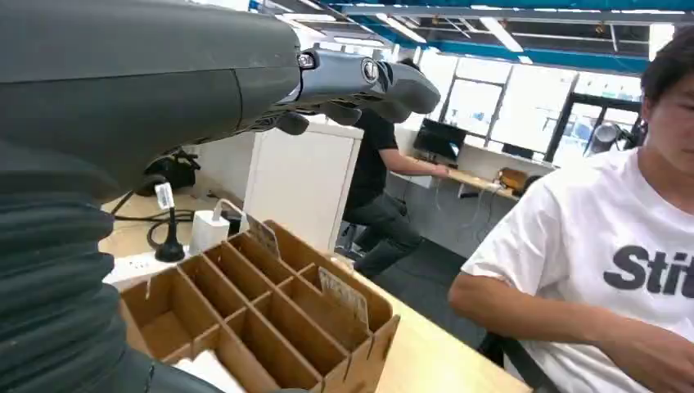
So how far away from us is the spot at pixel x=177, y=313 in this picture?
~360 millimeters
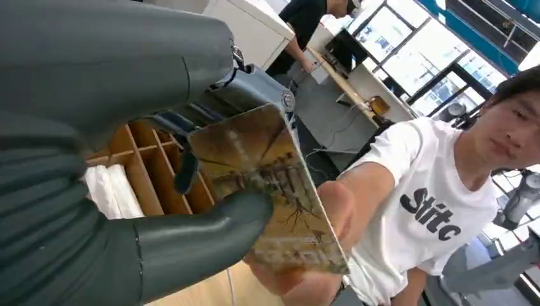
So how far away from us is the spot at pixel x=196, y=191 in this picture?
~323 millimeters
